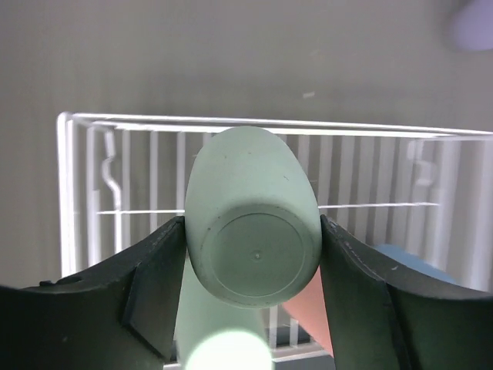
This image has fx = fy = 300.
(1) Estimate the light green cup at 252,221's real width, not how big it looks in the image.
Solution: 2.2 inches.
(2) What's the real length of the light green cup at 252,221, longest dimension?
Solution: 3.5 inches.
(3) What's the depth to the light green cup at 252,221?
Solution: 4.5 inches.
